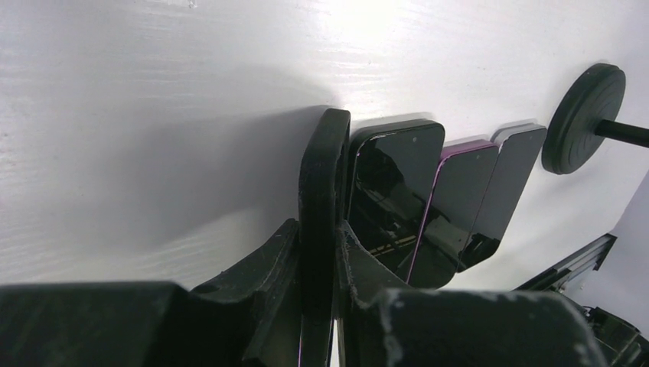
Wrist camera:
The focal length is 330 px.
Query: For point [413, 186] and point [66, 46], whose distance to the camera is larger?
Result: point [413, 186]
Query: Which is closer: point [168, 24], point [291, 33]?
Result: point [168, 24]
Query: Find the depth of point [308, 329]. Measure in cm. No need to be exact. Number only.
Result: 11
Query: Is it point [176, 64] or point [504, 278] that's closer to the camera?
Result: point [176, 64]
Query: how far away is point [66, 46] from point [413, 186]
Measure in cm. No need to be exact. Number only.
Result: 18
